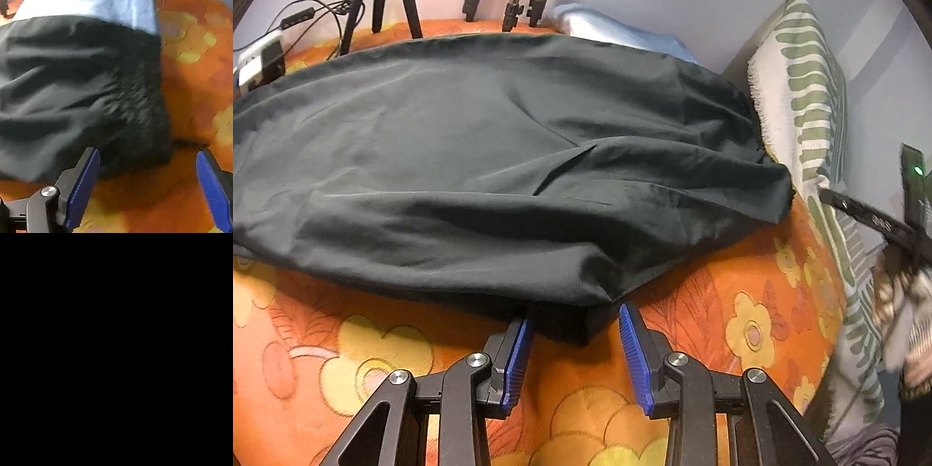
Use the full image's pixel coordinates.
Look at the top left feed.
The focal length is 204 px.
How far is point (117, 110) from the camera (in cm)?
19.1
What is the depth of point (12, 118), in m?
0.185
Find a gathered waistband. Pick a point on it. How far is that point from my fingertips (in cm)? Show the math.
Where the fingertips would meet: pixel (147, 158), depth ≈ 12.9 cm
Gathered waistband: pixel (142, 104), depth ≈ 20.0 cm
Forward = object depth - fingertip depth = 20.0 - 12.9 = 7.1 cm
Right of the fingertips ≈ -0.4 cm
Down from the fingertips ≈ -3.5 cm
Distance = √(forward² + right² + down²) = √(7.1² + (-0.4)² + (-3.5)²) = 7.9 cm
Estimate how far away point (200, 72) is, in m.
0.300
